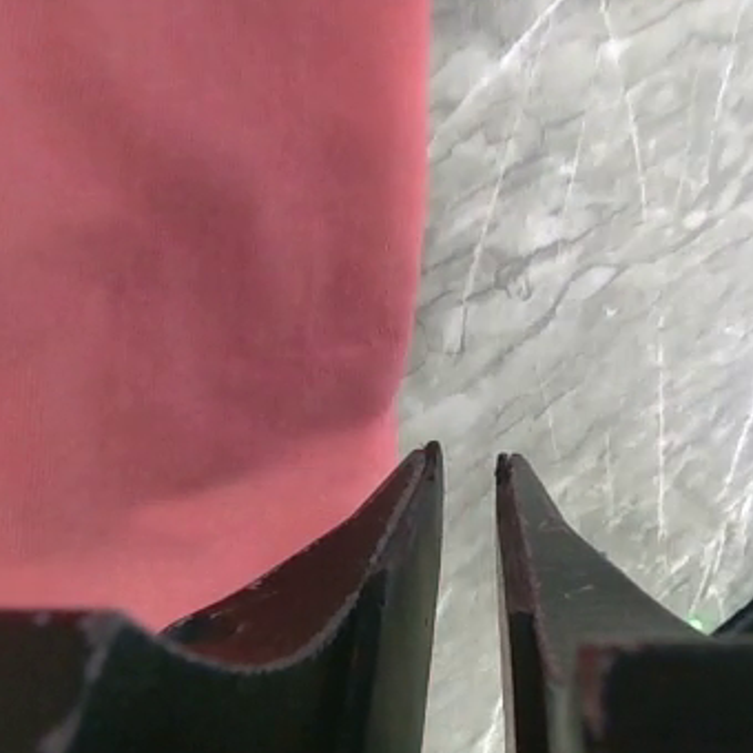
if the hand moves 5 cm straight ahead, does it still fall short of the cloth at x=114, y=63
nope

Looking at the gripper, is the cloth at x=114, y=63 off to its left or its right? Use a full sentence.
The side of the gripper that the cloth at x=114, y=63 is on is the left.

